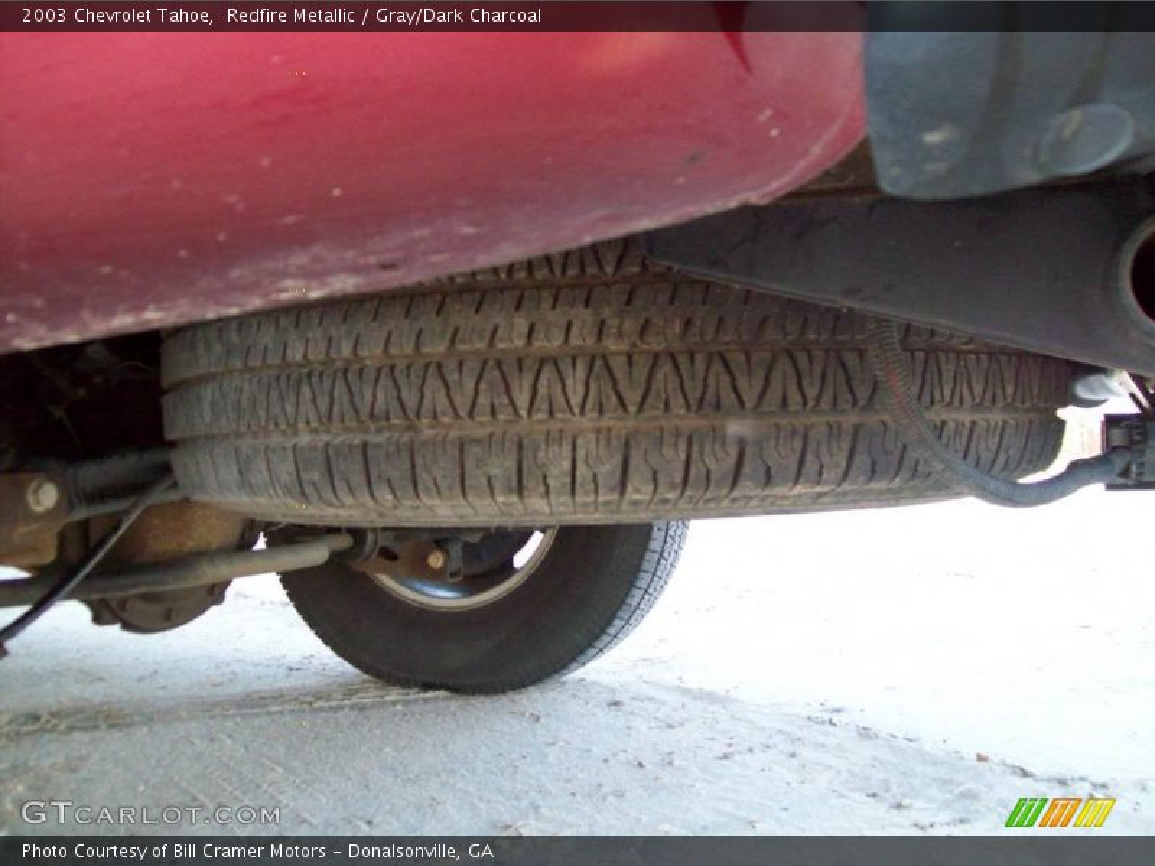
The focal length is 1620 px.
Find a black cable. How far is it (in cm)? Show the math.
Position in the image: (952, 461)
Endpoints: (868, 354), (1070, 492)
Span in pixels = √((1070 - 868)² + (492 - 354)²) = 245 px
Real span ≈ 19.8 cm
Distance from the camera = focal length · real span / span in pixels = 1620 · 19.8 / 245 = 130.9 cm
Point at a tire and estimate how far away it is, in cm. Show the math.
Position in the image: (581, 401)
Endpoints: (169, 409), (1064, 401)
Span in pixels = √((1064 - 169)² + (409 - 401)²) = 895 px
Real span ≈ 73.3 cm
Distance from the camera = focal length · real span / span in pixels = 1620 · 73.3 / 895 = 132.7 cm
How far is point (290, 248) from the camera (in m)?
1.110
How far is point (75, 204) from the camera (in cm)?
108.4
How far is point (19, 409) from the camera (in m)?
1.665
